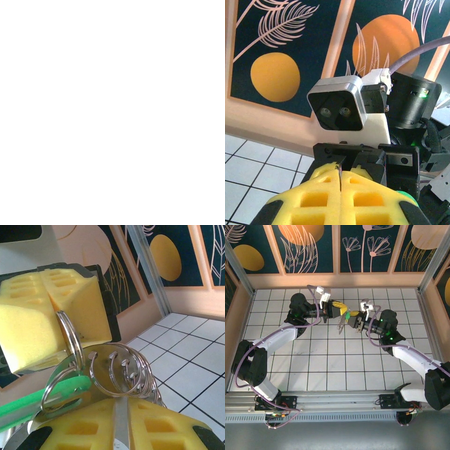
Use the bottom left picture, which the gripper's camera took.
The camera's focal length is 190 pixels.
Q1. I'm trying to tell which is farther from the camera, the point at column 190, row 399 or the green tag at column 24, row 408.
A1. The point at column 190, row 399 sits farther back.

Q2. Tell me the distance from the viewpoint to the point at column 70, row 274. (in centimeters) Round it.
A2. Its depth is about 10 centimeters.

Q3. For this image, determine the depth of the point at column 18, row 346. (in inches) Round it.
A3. I'd estimate 3 inches.

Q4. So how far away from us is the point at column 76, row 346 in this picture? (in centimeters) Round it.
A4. 7 centimeters, roughly.

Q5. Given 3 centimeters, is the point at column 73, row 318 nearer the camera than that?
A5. No

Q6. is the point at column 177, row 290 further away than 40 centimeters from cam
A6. Yes

